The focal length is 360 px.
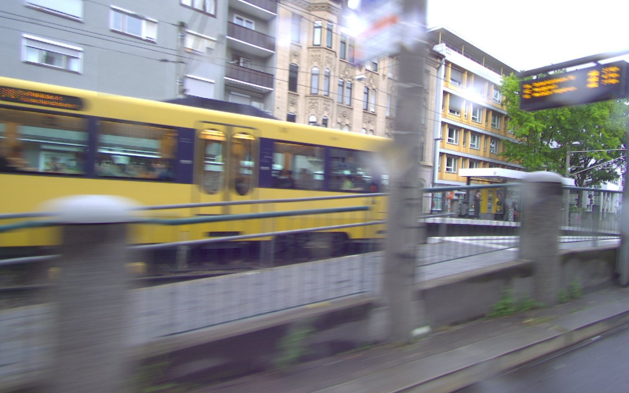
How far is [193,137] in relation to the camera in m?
8.26

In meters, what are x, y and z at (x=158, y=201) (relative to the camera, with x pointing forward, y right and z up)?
(7.91, -3.37, -0.10)

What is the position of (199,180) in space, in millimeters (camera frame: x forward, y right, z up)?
(8354, -2622, 348)

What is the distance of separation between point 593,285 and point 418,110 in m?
4.50

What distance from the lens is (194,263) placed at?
8818 mm

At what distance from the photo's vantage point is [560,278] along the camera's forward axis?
497cm

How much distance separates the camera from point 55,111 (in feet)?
23.0

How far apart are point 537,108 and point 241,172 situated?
7.54 metres

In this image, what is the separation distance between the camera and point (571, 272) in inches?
200

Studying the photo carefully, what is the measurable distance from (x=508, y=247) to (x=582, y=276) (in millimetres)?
1033

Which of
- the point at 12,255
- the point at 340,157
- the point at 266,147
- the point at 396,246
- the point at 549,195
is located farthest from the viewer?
the point at 340,157

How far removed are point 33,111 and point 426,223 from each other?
7313mm

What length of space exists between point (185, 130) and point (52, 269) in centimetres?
373

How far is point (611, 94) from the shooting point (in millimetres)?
5480

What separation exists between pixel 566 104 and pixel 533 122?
39.8 m

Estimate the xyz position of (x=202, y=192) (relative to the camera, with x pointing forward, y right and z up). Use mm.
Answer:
(8368, -2570, 98)

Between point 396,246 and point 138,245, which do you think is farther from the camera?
point 396,246

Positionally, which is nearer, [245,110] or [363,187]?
[245,110]

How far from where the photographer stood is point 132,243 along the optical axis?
222 centimetres

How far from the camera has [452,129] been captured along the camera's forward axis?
43.6m

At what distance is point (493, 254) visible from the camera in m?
5.22

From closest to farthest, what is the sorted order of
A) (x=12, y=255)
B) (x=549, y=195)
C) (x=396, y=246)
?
(x=396, y=246) → (x=549, y=195) → (x=12, y=255)

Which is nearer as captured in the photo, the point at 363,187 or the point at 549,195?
the point at 549,195
